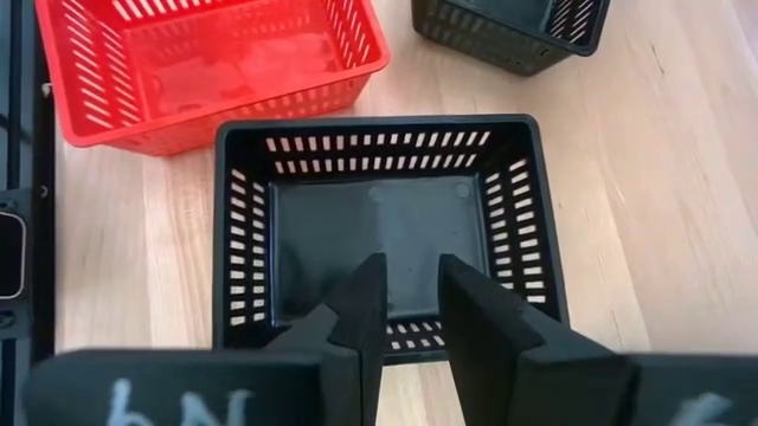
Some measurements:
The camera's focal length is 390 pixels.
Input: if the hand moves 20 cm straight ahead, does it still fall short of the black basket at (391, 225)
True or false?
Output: false
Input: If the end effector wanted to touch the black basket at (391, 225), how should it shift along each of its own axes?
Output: 0.3 cm to the left, 3.1 cm down, 11.7 cm forward
